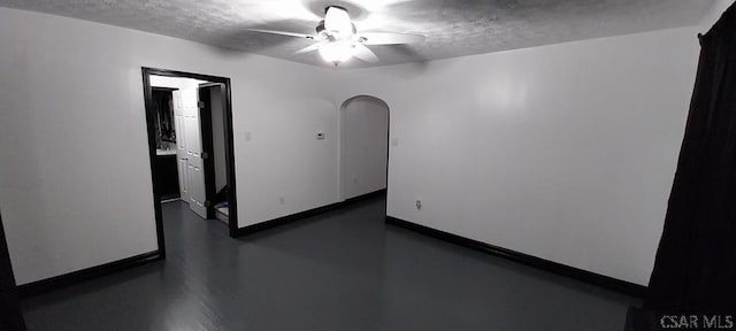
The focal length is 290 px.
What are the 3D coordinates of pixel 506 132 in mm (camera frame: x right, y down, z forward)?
(1573, -372, 3346)

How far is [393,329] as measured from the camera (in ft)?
7.43

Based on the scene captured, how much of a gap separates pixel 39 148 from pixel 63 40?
945mm

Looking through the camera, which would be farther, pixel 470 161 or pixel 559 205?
pixel 470 161

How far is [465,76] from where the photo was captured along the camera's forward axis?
3566 millimetres

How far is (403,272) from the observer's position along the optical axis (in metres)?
3.10

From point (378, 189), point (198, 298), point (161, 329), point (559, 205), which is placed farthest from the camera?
point (378, 189)

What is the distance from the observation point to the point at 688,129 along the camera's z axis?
1.74 meters

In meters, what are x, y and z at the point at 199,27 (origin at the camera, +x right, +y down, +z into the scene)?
(-1.52, -1.25, 2.66)

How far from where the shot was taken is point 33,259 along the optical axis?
8.31 feet

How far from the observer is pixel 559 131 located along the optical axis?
9.88 feet

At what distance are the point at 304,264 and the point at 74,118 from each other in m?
2.51

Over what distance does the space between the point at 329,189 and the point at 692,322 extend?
4267mm

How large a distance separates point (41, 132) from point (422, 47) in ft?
11.7

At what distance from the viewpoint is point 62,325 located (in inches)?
86.4

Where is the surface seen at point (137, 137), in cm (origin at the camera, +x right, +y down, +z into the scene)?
(-233, -28, 298)

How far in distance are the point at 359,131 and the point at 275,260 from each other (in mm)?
2907

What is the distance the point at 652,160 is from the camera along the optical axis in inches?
102

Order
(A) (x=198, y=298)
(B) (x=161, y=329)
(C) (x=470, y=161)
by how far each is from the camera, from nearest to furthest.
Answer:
(B) (x=161, y=329), (A) (x=198, y=298), (C) (x=470, y=161)

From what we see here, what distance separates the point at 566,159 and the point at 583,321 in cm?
149

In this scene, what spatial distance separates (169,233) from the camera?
396 centimetres

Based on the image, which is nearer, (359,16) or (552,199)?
(359,16)

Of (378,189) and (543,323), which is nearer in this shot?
(543,323)
